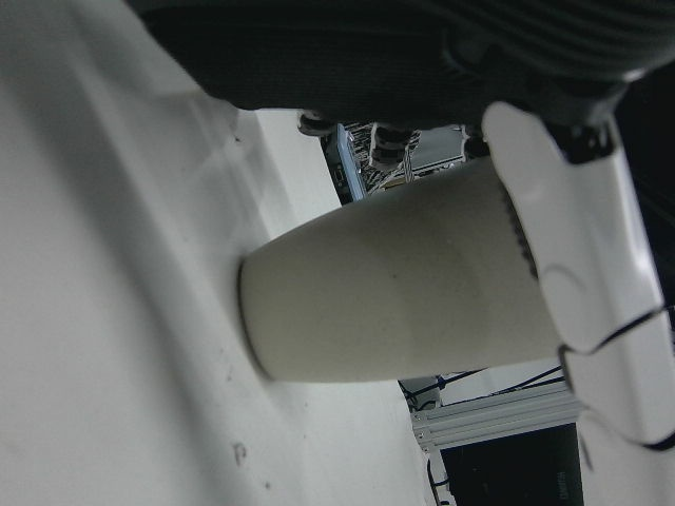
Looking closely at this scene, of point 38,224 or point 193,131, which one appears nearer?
point 38,224

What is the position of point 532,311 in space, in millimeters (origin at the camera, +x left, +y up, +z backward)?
(-57, -18, -145)

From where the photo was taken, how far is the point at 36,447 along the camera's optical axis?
0.248 ft

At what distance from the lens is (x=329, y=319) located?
160 millimetres

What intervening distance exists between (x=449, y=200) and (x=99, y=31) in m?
0.110

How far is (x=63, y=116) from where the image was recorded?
10.4 centimetres

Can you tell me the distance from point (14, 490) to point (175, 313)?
6.2cm

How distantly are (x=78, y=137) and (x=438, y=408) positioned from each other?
72.8cm

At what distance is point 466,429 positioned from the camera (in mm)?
735

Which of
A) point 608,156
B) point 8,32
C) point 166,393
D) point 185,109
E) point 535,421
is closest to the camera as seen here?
point 608,156

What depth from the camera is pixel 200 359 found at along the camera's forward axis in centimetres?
13.6

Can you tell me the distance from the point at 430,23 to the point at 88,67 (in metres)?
0.087

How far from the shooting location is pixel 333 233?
166mm

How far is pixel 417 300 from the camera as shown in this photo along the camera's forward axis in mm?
152

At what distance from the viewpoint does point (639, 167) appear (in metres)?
0.129

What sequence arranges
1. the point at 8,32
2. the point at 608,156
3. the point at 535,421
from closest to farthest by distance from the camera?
1. the point at 608,156
2. the point at 8,32
3. the point at 535,421

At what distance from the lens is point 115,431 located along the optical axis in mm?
94

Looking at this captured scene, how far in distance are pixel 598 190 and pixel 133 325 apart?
0.096m

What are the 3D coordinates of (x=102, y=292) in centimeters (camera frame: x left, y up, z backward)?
(4.9, -0.9, -10.2)

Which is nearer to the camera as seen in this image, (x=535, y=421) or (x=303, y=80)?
(x=303, y=80)

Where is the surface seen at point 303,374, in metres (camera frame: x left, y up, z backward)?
(0.013, -0.044, -0.175)

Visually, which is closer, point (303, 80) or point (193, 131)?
point (303, 80)

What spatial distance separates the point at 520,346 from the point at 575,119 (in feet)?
0.318
